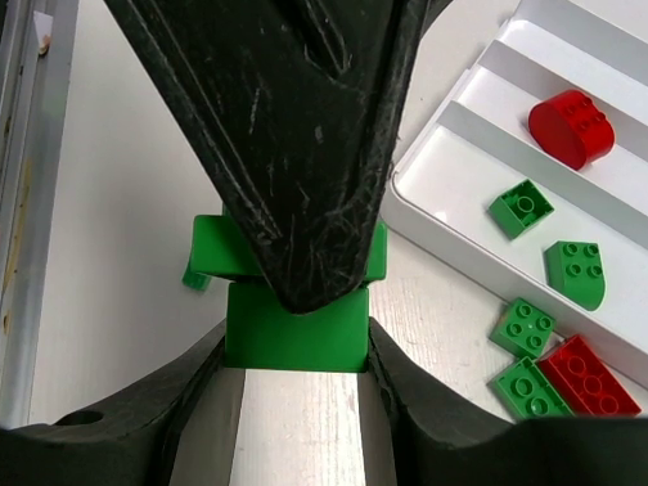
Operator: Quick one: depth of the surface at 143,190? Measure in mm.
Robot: 384
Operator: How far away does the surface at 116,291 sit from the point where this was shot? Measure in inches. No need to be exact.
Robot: 14
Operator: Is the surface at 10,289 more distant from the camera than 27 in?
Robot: no
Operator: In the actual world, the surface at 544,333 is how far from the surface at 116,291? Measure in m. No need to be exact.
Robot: 0.30
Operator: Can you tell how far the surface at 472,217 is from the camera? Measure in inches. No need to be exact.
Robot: 16
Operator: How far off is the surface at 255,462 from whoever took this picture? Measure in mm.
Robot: 314
